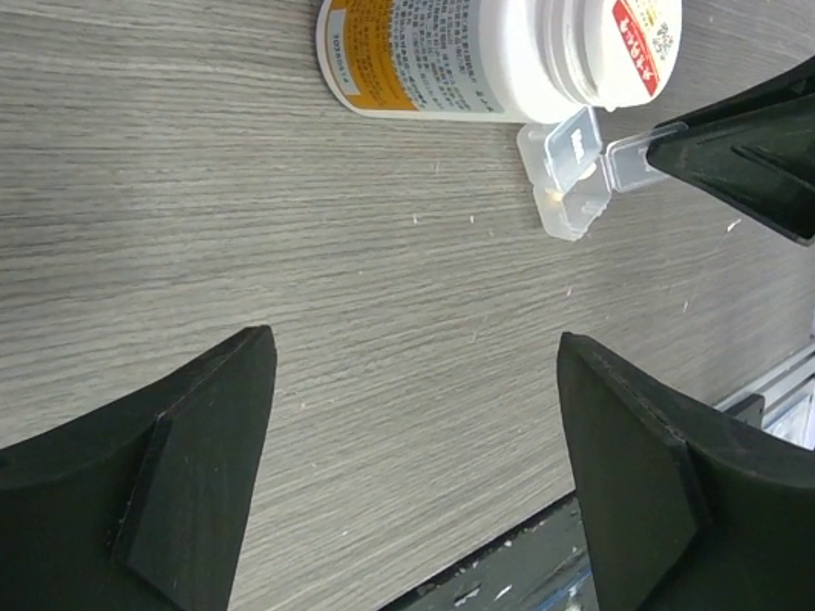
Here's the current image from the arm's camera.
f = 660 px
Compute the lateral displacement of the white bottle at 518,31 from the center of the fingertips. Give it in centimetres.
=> It's 2.6 cm to the right.
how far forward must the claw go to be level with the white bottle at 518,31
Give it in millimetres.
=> Roughly 66 mm.
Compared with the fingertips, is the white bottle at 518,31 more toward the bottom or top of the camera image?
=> The white bottle at 518,31 is nearer the top of the camera image than the fingertips.
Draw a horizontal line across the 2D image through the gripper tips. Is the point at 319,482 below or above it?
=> The point at 319,482 appears below the gripper tips in the 2D image.
